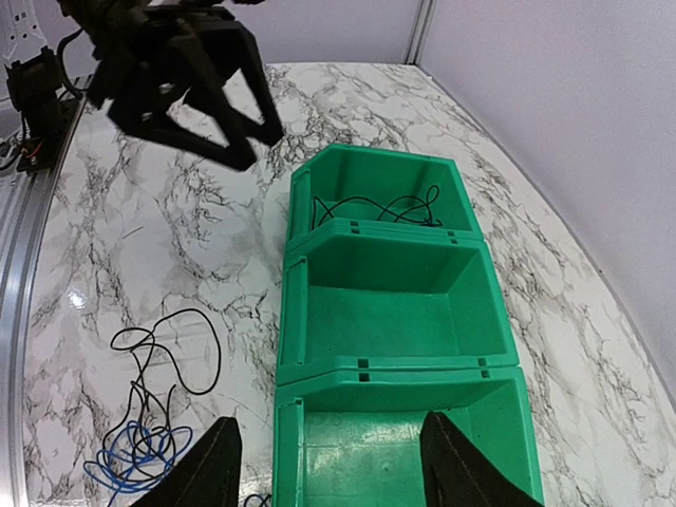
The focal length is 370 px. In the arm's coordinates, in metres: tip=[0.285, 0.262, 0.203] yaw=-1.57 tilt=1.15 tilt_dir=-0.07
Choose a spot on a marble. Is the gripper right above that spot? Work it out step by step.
Marble: pixel (155, 232)
Going straight down, the gripper lands at: (294, 474)
Error right in the image: about -0.159 m
Error up in the image: about 0.229 m
Image right, in the arm's axes = (cos(yaw), sin(yaw)) = (cos(-1.57), sin(-1.57)) = (0.001, -1.000)
Image up, in the arm's axes = (-sin(yaw), cos(yaw)) = (1.000, 0.001)
Move = error right * image right + error up * image up = -0.159 * (0.001, -1.000) + 0.229 * (1.000, 0.001) = (0.229, 0.159) m
Target = tip + move = (0.285, 0.262) + (0.229, 0.159) = (0.514, 0.421) m
Length of the move = sqrt(0.229^2 + 0.159^2) = 0.279 m
Lined up (within 0.02 m)? 0.279 >= 0.02, so no
